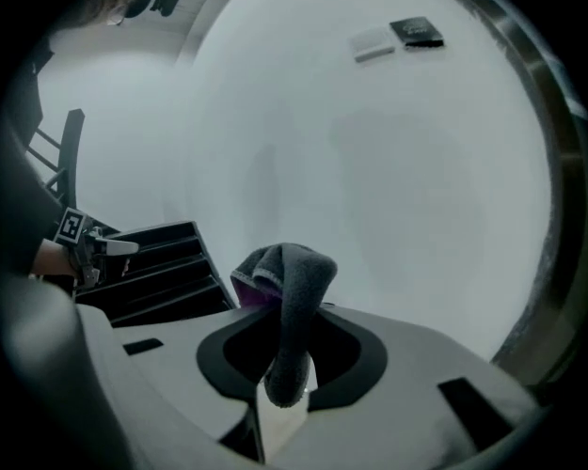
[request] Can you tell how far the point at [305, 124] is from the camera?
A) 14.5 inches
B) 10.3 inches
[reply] B)
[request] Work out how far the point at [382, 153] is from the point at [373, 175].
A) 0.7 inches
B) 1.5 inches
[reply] B)
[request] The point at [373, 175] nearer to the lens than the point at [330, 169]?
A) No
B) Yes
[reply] B)
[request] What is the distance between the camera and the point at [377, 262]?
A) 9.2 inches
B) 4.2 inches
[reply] A)
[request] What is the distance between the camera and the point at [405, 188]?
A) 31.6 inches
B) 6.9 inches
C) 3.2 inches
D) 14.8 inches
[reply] B)
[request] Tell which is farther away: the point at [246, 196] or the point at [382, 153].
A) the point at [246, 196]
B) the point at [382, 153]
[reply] A)
